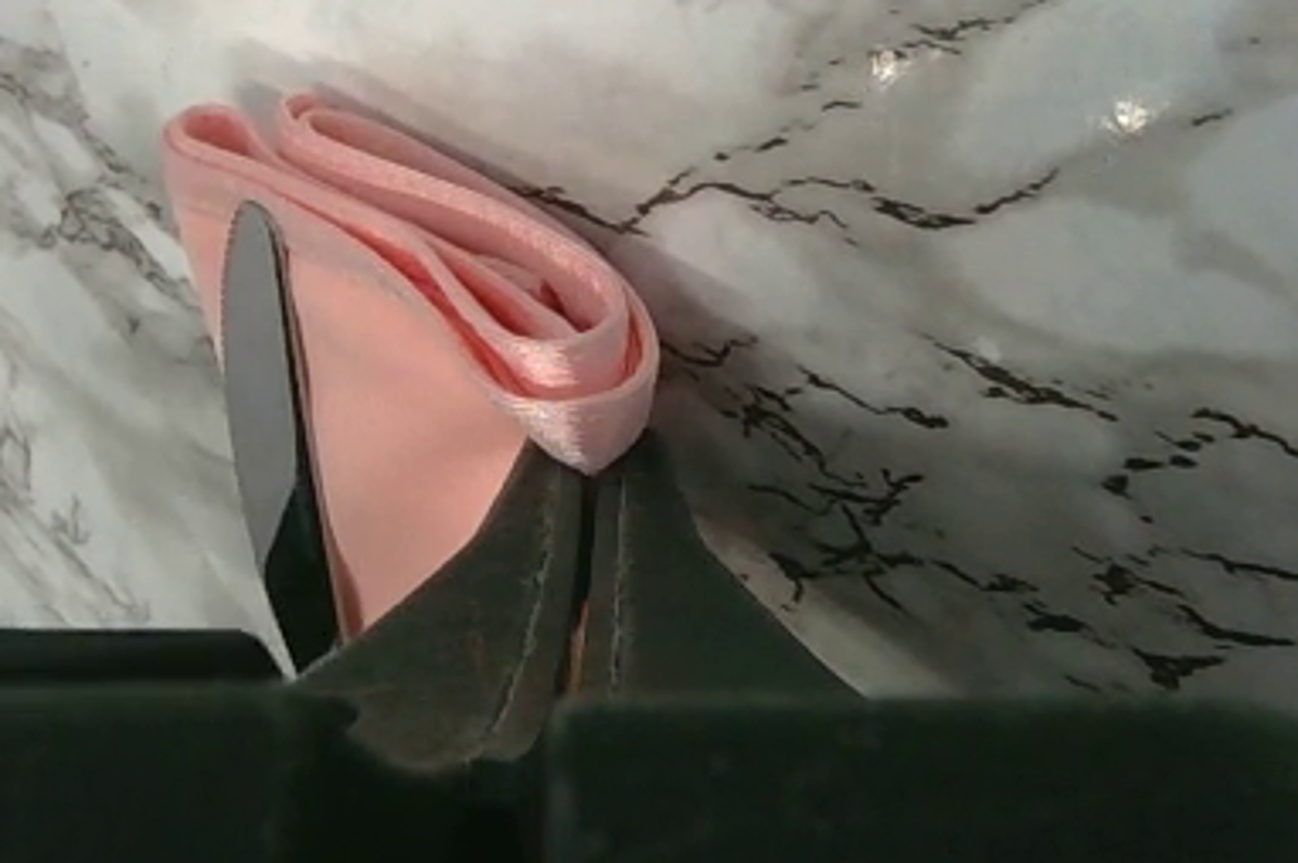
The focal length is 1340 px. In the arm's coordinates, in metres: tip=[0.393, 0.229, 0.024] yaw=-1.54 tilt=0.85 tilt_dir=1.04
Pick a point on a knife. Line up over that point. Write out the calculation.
Knife: at (259, 348)
Going straight down, the gripper lands at: (645, 438)
Gap right in the image ≈ -0.058 m
Gap up in the image ≈ -0.004 m
Image right, in the arm's axes = (cos(yaw), sin(yaw)) = (cos(-1.54), sin(-1.54)) = (0.031, -1.000)
Image up, in the arm's axes = (-sin(yaw), cos(yaw)) = (1.000, 0.031)
Move = gap right × image right + gap up × image up = -0.058 × (0.031, -1.000) + (-0.004) × (1.000, 0.031) = (-0.006, 0.058) m
Target = tip + move = (0.393, 0.229) + (-0.006, 0.058) = (0.387, 0.287) m
Distance to move = √((-0.006)² + 0.058²) = 0.058 m
Lined up already (within 0.02 m)? 0.058 ≥ 0.02, so no
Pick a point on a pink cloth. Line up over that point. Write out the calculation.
Pink cloth: at (470, 331)
Going straight down, the gripper lands at: (645, 438)
Gap right in the image ≈ -0.011 m
Gap up in the image ≈ 0.016 m
Image right, in the arm's axes = (cos(yaw), sin(yaw)) = (cos(-1.54), sin(-1.54)) = (0.031, -1.000)
Image up, in the arm's axes = (-sin(yaw), cos(yaw)) = (1.000, 0.031)
Move = gap right × image right + gap up × image up = -0.011 × (0.031, -1.000) + 0.016 × (1.000, 0.031) = (0.016, 0.011) m
Target = tip + move = (0.393, 0.229) + (0.016, 0.011) = (0.409, 0.240) m
Distance to move = √(0.016² + 0.011²) = 0.019 m
Lined up already (within 0.02 m)? 0.019 < 0.02, so yes
